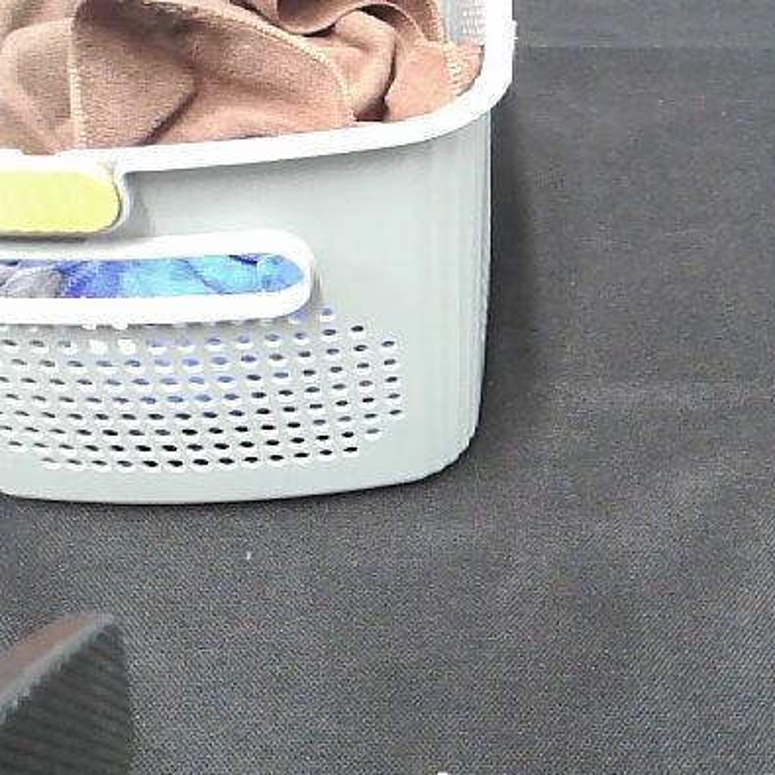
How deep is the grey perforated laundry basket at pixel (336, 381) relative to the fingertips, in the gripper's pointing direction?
25.8 centimeters

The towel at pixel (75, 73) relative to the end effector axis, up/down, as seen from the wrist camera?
Up: 6.6 centimeters

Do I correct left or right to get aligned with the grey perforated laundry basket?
Left

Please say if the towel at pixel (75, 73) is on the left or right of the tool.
Left

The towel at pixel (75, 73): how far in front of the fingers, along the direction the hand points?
36.2 centimeters

